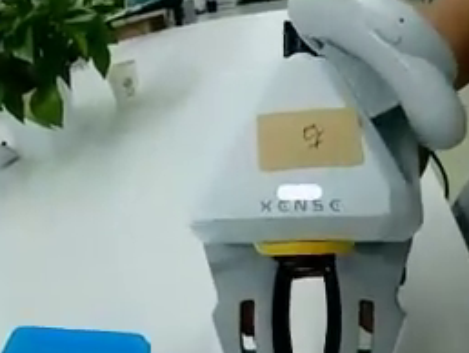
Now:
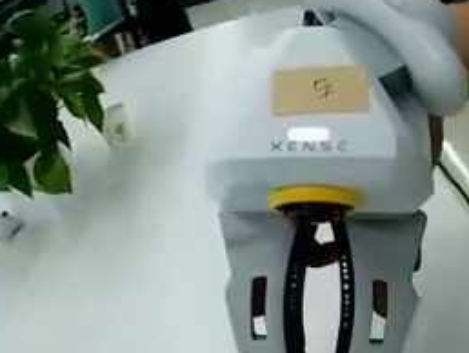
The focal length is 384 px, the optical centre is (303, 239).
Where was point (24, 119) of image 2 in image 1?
[27, 45]
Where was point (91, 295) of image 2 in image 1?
[50, 218]
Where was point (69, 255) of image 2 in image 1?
[47, 184]
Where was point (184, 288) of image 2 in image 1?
[129, 220]
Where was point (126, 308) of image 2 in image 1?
[73, 232]
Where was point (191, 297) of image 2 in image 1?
[131, 229]
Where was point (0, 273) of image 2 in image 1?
out of view
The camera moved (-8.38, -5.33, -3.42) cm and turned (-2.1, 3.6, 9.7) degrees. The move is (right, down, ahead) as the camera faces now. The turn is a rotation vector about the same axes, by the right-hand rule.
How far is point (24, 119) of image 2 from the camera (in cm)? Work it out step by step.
Match in image 1: (27, 45)
Lens distortion: too large to triangulate
Estimated depth ≈ 36.7 cm
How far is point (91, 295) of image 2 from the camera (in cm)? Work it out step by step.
Match in image 1: (50, 218)
Lens distortion: too large to triangulate
Estimated depth ≈ 42.2 cm
